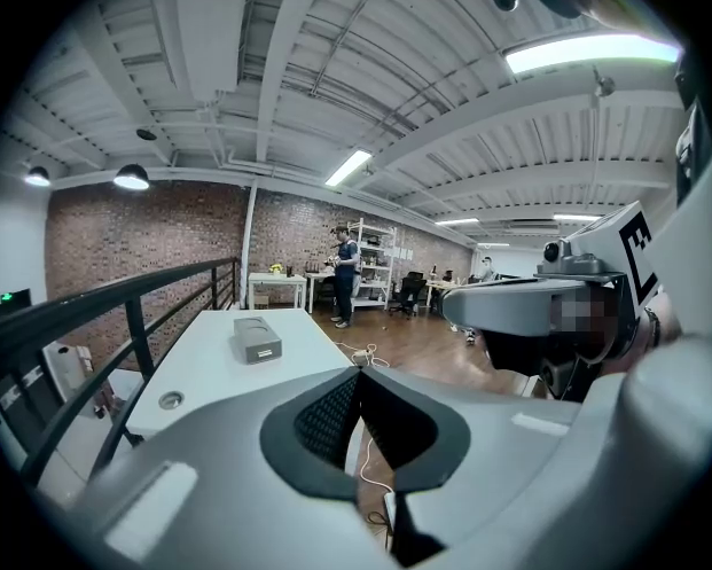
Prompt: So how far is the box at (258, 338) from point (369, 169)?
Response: 2.469 meters.

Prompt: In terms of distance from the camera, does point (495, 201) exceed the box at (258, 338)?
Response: Yep.

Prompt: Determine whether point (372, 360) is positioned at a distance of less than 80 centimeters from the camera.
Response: Nope.

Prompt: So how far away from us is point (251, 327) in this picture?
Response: 0.508 meters.

